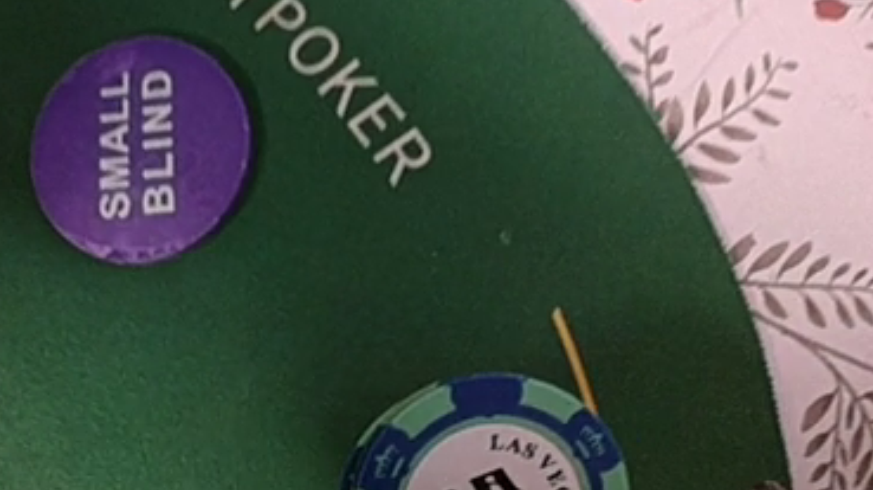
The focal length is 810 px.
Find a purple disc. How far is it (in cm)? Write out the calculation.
Pixel: (143, 129)
Endpoints: (59, 231), (221, 69)
Apparent size = √((221 − 59)² + (231 − 69)²) = 229 px
True size ≈ 4.6 cm
Depth = focal length × true size / apparent size = 810 × 4.6 / 229 = 16.3 cm
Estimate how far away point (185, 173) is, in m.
0.15
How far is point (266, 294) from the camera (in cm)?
15.1
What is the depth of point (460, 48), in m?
0.17
